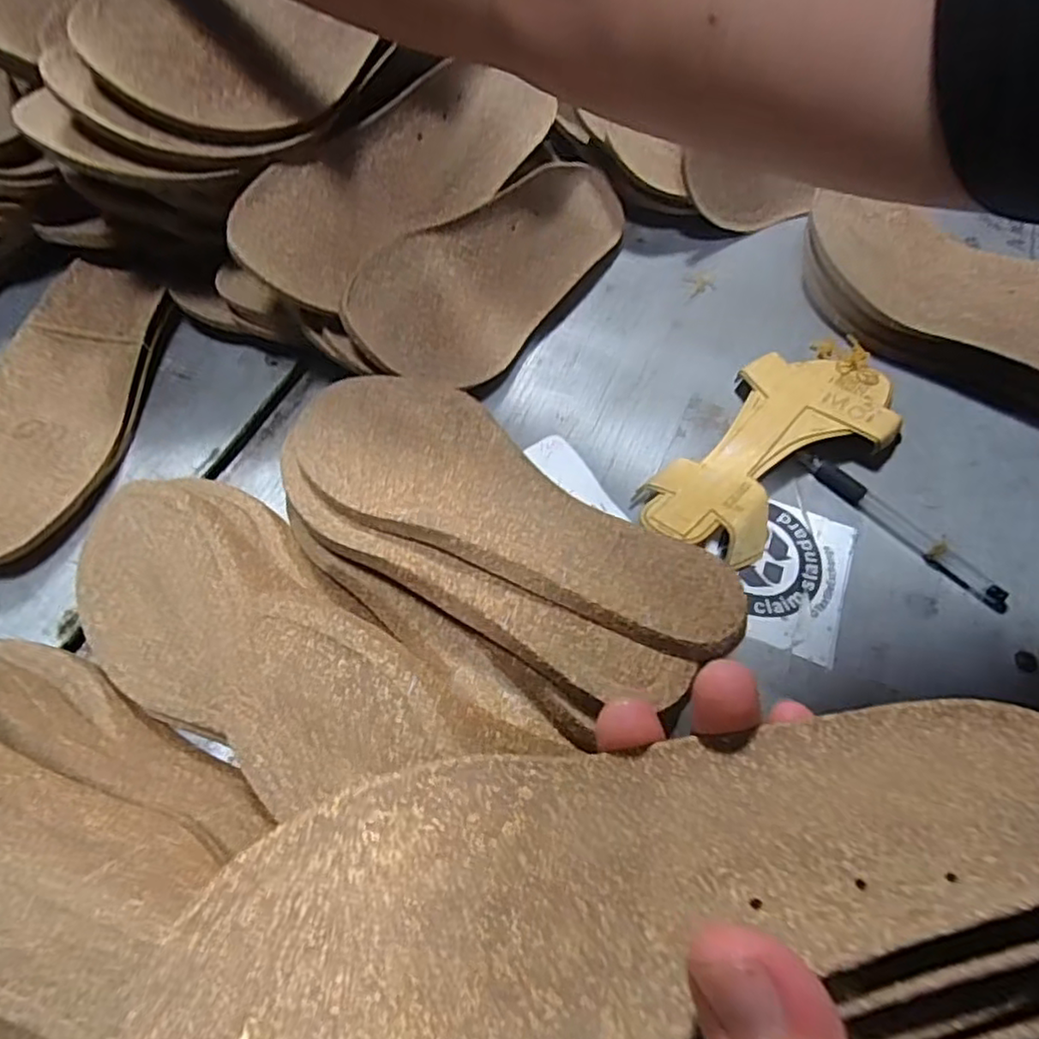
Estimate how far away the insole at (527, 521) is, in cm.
28.7
